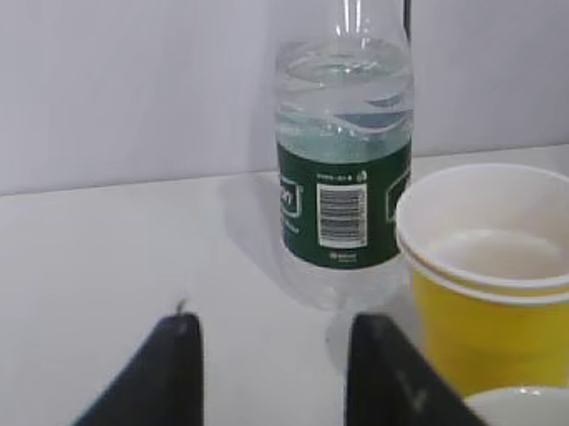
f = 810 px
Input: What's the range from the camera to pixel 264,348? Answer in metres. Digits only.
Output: 0.350
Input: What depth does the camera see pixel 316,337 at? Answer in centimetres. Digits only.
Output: 35.4
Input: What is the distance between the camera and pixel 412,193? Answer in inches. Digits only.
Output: 11.5
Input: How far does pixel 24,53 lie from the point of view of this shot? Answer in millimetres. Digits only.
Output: 424
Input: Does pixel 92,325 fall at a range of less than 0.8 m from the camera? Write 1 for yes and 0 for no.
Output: 1
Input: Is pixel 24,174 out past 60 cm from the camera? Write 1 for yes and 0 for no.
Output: 0
